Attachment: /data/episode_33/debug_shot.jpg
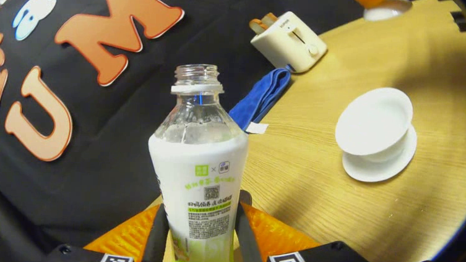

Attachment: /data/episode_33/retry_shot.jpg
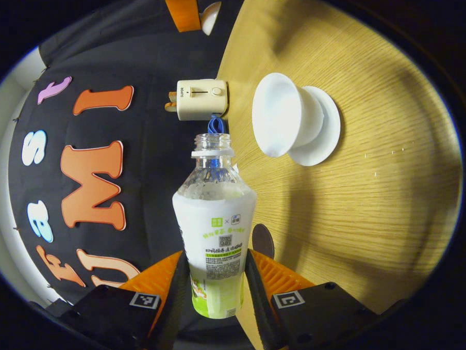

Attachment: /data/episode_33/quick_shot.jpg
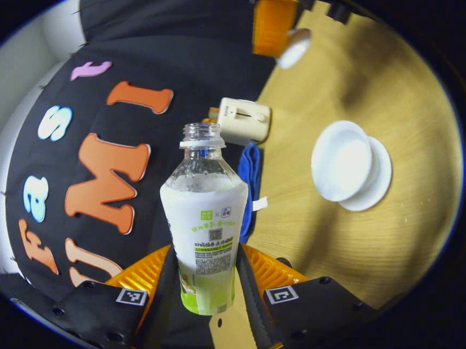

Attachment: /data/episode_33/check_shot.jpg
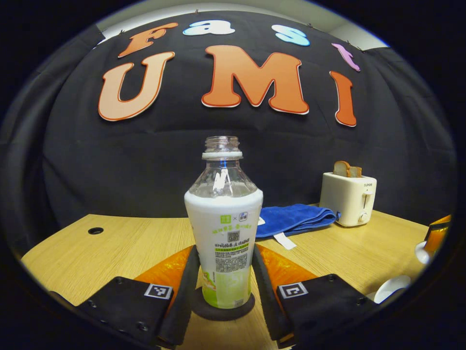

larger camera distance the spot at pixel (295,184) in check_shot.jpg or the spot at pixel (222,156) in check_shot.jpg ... The spot at pixel (295,184) in check_shot.jpg
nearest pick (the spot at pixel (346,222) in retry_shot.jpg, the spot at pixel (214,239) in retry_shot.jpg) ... The spot at pixel (214,239) in retry_shot.jpg
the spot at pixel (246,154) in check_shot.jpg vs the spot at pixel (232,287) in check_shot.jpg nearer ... The spot at pixel (232,287) in check_shot.jpg
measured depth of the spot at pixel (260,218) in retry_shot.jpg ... 11 inches
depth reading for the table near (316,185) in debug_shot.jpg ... 8 inches
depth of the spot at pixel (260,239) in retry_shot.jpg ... 11 inches
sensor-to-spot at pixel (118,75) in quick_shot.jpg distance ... 23 inches
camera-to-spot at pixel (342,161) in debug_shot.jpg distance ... 8 inches
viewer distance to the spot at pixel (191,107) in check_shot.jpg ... 16 inches
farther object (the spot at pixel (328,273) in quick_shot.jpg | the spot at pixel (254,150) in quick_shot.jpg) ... The spot at pixel (254,150) in quick_shot.jpg
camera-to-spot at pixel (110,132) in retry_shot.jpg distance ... 19 inches
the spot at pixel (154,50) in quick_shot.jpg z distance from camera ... 23 inches
